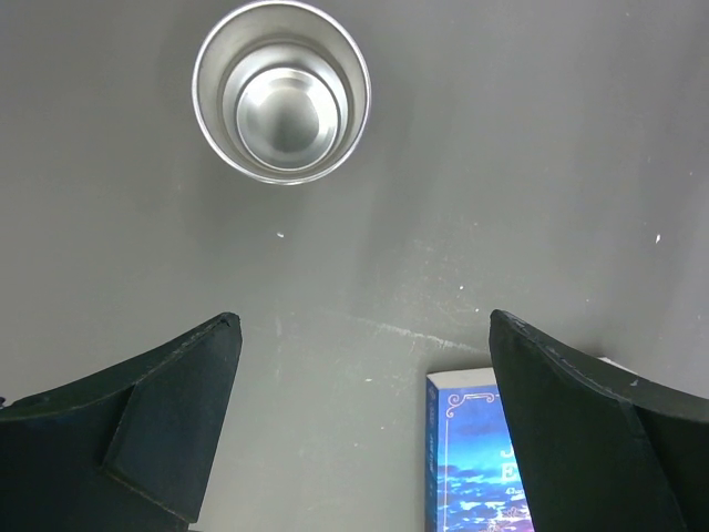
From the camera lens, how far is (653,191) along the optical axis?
0.31 meters

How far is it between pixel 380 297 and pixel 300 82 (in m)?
0.15

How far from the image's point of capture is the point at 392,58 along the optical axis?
0.887 feet

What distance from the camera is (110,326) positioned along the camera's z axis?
278 millimetres

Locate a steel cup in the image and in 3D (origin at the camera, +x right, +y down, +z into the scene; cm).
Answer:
(283, 90), at (-4.7, -10.8, 26.5)

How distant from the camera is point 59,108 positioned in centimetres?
25.1

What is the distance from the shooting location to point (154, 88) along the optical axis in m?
0.26

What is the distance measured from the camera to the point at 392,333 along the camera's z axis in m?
0.30

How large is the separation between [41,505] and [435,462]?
28.1 cm

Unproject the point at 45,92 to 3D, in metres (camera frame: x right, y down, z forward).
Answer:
(-0.182, -0.101, 0.248)

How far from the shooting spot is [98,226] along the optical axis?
26.6 centimetres

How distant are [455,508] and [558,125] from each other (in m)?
0.28

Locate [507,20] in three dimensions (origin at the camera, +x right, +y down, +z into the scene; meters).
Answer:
(0.095, -0.158, 0.275)

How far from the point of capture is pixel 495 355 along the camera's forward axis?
142 millimetres

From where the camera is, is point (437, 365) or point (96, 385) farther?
point (437, 365)

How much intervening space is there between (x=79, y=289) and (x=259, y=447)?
0.16 m

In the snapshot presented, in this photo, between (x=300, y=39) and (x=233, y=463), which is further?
(x=233, y=463)

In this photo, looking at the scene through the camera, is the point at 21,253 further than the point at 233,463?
No
